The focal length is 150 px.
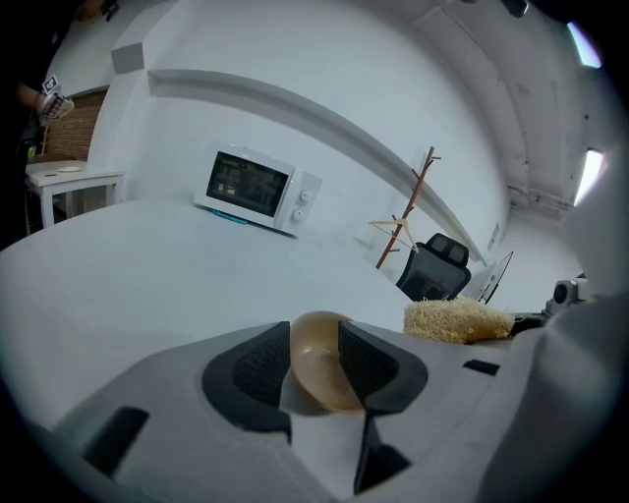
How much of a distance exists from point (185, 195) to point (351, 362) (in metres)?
0.814

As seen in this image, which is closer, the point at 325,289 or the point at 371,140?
the point at 325,289

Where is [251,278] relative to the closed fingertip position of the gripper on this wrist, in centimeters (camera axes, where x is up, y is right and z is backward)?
(0.5, -12.3, -14.3)

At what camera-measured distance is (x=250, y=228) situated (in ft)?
1.597

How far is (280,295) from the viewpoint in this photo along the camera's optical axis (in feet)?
0.814

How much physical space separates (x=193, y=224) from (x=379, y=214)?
125.1cm

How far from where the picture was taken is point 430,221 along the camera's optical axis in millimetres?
1336

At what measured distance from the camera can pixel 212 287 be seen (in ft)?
0.628

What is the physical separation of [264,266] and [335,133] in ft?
3.411

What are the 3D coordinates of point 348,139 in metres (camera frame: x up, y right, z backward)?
(0.790, 0.235, -0.891)

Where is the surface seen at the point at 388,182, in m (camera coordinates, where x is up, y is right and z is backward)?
(0.570, 0.604, -1.081)

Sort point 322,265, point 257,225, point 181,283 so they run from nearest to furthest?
point 181,283
point 322,265
point 257,225

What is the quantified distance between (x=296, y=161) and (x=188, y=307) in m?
0.993

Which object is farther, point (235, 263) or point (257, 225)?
point (257, 225)

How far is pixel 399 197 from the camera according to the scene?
115.9cm

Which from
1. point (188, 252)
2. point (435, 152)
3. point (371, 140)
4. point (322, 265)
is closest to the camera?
point (188, 252)

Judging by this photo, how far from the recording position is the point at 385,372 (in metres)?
0.053

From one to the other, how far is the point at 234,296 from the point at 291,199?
0.397 m

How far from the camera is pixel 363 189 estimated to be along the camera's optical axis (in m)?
1.062

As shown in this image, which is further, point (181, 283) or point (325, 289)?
point (325, 289)

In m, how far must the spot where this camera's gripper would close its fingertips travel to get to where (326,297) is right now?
0.196

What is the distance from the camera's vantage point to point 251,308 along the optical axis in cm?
19.1

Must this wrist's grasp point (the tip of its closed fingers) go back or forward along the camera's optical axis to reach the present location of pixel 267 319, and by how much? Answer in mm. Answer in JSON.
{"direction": "forward", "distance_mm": 78}

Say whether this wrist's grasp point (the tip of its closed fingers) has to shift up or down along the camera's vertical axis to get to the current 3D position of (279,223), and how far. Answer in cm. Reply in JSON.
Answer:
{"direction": "up", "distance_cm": 15.7}

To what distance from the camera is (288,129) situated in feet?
2.582

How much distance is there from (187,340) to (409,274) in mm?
1297

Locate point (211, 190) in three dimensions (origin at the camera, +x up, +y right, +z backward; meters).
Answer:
(0.216, -0.362, -0.438)
